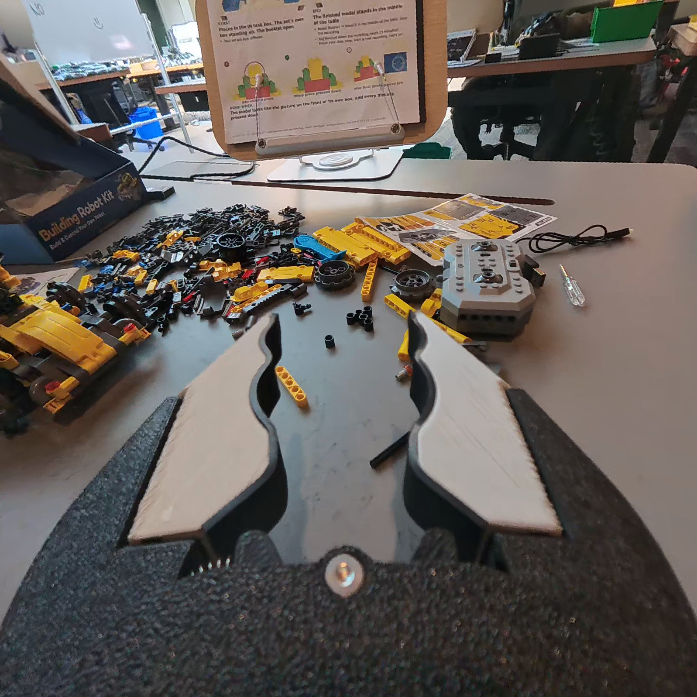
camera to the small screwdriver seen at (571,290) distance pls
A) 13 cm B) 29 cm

B) 29 cm

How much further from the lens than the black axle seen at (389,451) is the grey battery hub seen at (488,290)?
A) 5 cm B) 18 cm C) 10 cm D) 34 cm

A) 5 cm

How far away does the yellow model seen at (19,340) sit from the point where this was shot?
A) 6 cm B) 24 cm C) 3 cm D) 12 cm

B) 24 cm

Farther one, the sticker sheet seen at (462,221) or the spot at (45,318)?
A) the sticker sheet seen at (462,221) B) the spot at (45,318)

A) the sticker sheet seen at (462,221)

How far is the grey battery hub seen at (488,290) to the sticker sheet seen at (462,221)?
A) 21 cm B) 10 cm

A) 21 cm

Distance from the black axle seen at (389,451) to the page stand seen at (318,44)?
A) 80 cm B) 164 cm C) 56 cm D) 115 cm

C) 56 cm

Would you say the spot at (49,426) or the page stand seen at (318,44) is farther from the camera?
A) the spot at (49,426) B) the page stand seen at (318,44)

B) the page stand seen at (318,44)

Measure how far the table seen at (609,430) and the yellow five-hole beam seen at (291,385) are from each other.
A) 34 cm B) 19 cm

B) 19 cm

